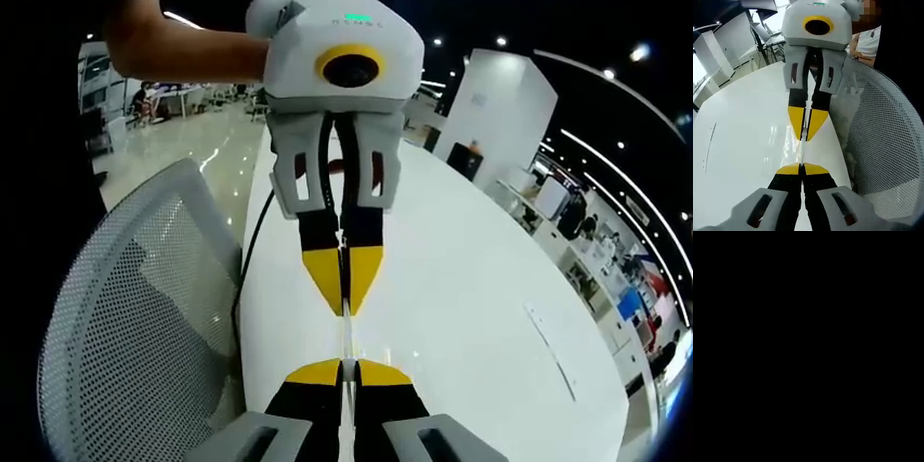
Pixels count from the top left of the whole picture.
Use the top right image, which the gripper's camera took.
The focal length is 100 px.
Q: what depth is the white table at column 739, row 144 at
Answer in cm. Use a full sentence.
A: From the viewpoint of this photo, the white table at column 739, row 144 is 30.2 centimeters away.
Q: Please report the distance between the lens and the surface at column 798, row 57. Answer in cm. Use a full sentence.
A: The estimated depth of the surface at column 798, row 57 from the camera is 11.4 centimeters.
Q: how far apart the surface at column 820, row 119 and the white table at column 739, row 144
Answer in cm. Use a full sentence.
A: The surface at column 820, row 119 and the white table at column 739, row 144 are 32.9 centimeters apart.
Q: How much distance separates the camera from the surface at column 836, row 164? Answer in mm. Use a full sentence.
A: In camera coordinates, the surface at column 836, row 164 has a depth of 224 millimeters.
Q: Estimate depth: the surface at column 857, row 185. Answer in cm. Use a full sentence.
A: In camera coordinates, the surface at column 857, row 185 has a depth of 18.4 centimeters.
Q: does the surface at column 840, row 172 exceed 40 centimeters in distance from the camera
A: Nope.
